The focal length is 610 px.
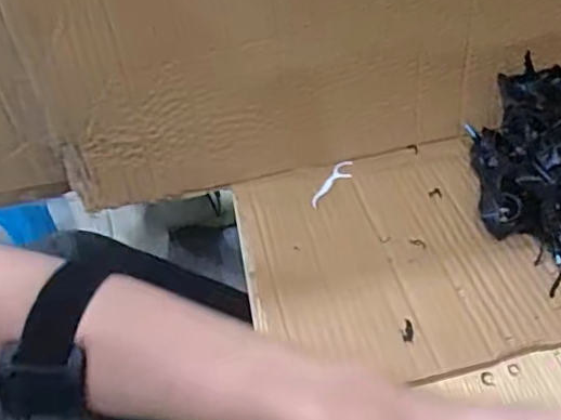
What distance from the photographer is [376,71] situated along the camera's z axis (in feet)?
1.669

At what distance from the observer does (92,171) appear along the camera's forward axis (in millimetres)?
506

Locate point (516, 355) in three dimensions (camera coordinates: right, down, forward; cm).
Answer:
(15.6, 9.6, 39.3)

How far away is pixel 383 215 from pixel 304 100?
11.8cm

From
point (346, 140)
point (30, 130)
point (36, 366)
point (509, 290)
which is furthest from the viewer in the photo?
point (346, 140)

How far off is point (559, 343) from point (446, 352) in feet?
0.255

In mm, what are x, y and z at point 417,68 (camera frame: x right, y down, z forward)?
(119, -123, 516)

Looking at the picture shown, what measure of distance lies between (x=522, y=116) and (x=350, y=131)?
0.162m

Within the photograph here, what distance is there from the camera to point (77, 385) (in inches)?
10.43

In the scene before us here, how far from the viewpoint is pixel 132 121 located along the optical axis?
0.485m

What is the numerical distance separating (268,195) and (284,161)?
0.034m

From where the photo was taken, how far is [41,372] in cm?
26.1

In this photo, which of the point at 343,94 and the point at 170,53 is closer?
the point at 170,53

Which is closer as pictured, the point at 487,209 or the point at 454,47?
the point at 487,209

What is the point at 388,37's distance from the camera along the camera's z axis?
490 mm

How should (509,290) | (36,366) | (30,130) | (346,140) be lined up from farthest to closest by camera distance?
(346,140) → (30,130) → (509,290) → (36,366)

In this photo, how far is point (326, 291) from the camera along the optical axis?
43.8 cm

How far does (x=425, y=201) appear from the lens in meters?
0.496

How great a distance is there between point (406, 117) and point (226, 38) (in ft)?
0.597

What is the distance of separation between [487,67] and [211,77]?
246 millimetres

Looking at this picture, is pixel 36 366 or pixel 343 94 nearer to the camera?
pixel 36 366

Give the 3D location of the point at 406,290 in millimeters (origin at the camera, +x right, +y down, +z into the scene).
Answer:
(91, 58, 432)

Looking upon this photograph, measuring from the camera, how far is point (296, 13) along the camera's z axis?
45.4 cm
